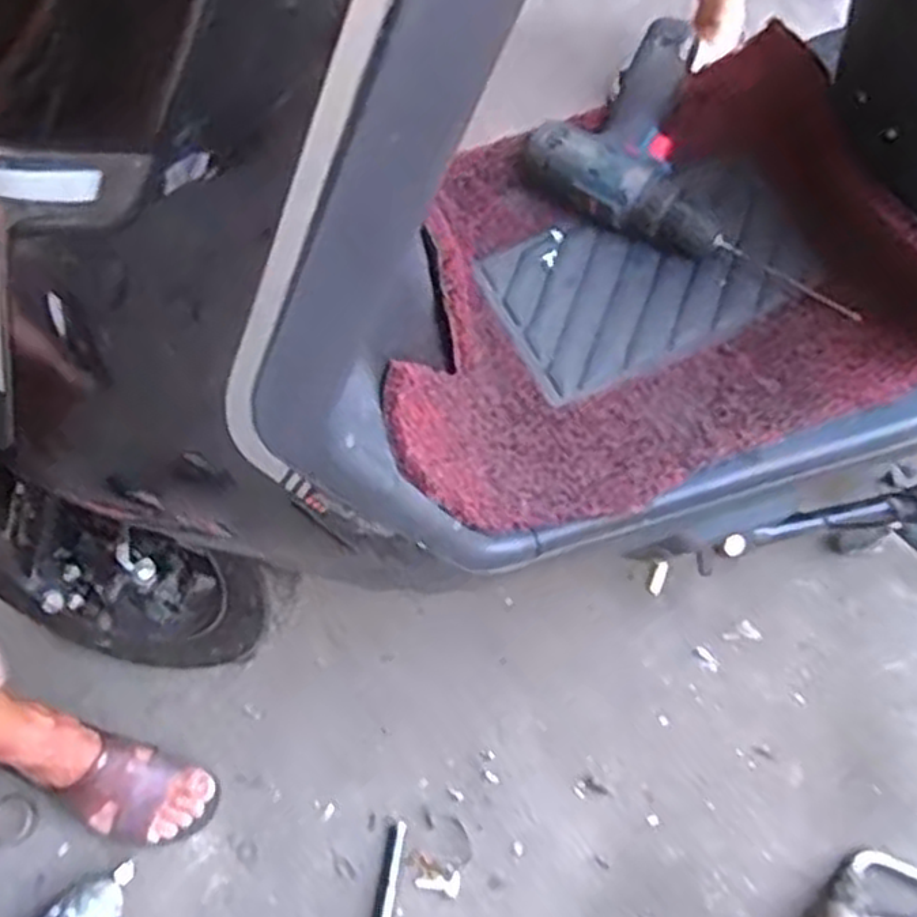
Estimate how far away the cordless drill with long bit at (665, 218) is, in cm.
77.2
